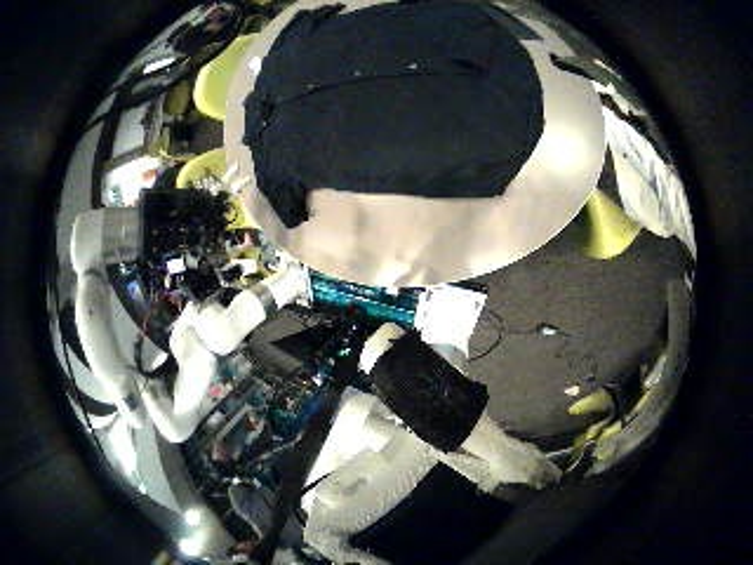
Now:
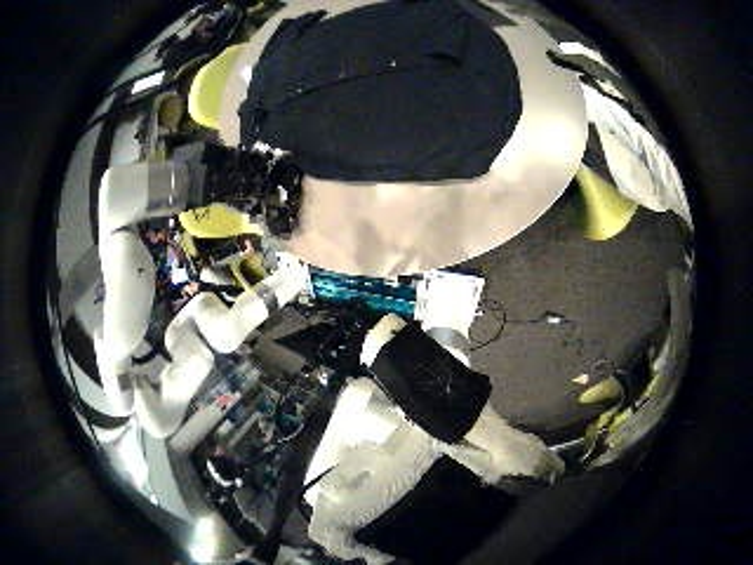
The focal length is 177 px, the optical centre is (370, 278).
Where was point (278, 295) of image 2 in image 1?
[276, 297]
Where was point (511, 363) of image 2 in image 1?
[504, 372]
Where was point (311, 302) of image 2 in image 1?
[310, 305]
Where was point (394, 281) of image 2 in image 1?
[395, 291]
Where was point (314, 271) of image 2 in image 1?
[313, 274]
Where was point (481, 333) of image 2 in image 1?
[479, 343]
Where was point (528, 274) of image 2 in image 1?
[528, 287]
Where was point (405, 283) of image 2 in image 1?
[407, 293]
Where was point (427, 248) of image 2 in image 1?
[432, 263]
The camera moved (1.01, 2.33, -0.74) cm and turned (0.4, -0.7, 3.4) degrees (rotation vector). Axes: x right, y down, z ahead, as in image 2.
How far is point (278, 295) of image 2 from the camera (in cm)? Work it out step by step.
Same point in image 1: (276, 297)
Lens distortion: small
With the camera's turn undone = (276, 297) rotated by (-0.4, 0.7, -3.4) degrees = (280, 304)
Shift in y = 304 - 295 = 9 px, too small to triangulate
Estimated depth ≈ 45.2 cm
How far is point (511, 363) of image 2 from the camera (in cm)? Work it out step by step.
Same point in image 1: (504, 372)
Lens distortion: too large to triangulate
Estimated depth ≈ 112.3 cm
